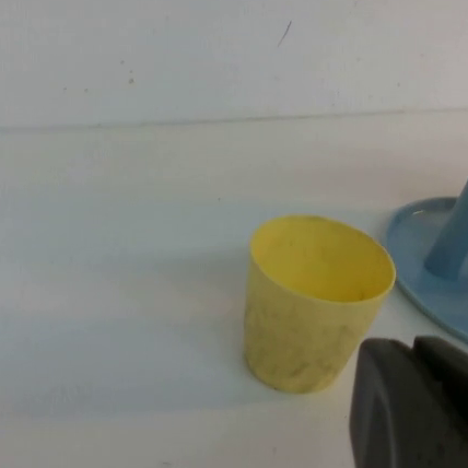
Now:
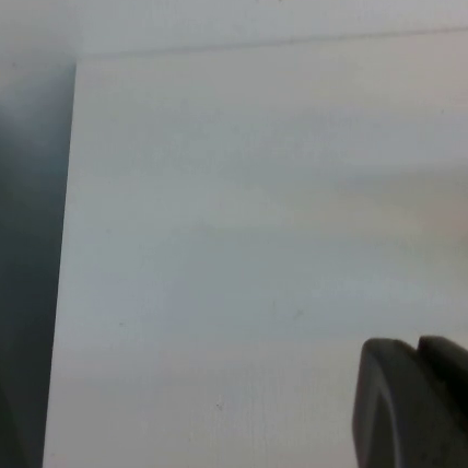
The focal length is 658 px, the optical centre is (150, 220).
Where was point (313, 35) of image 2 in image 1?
[117, 121]
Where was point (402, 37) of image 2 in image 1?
[192, 127]
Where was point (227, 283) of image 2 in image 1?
[22, 371]
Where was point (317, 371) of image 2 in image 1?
[94, 452]
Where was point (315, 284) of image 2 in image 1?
[99, 368]
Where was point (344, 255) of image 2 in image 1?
[127, 339]
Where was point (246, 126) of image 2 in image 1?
[51, 211]
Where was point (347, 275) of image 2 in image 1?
[127, 357]
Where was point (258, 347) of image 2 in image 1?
[44, 433]
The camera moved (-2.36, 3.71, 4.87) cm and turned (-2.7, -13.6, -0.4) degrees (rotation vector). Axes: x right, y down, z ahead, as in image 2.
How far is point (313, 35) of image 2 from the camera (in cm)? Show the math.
Same point in image 1: (117, 121)
Lens distortion: small
Without the rotation = (117, 121) rotated by (2.7, 13.6, 0.4) degrees = (276, 87)
Shift in y = 87 − 35 = 52 px
Pixels from centre = 87 − 220 = -133 px
Depth = (focal length × move down − pixels from centre × move ahead) ÷ shift = (658 × 3.71 − (-133) × 4.87) ÷ 52 = (2441.18 − (-647.71)) ÷ 52 = 3088.89 ÷ 52 = 59.4 cm
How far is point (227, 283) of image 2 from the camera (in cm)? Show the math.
Same point in image 1: (22, 371)
Lens distortion: small
Without the rotation = (22, 371) rotated by (2.7, 13.6, 0.4) degrees = (179, 336)
Shift in y = 336 − 283 = 53 px
Pixels from centre = 336 − 220 = 116 px
Depth = (focal length × move down − pixels from centre × move ahead) ÷ shift = (658 × 3.71 − 116 × 4.87) ÷ 53 = (2441.18 − 564.92) ÷ 53 = 1876.26 ÷ 53 = 35.4 cm
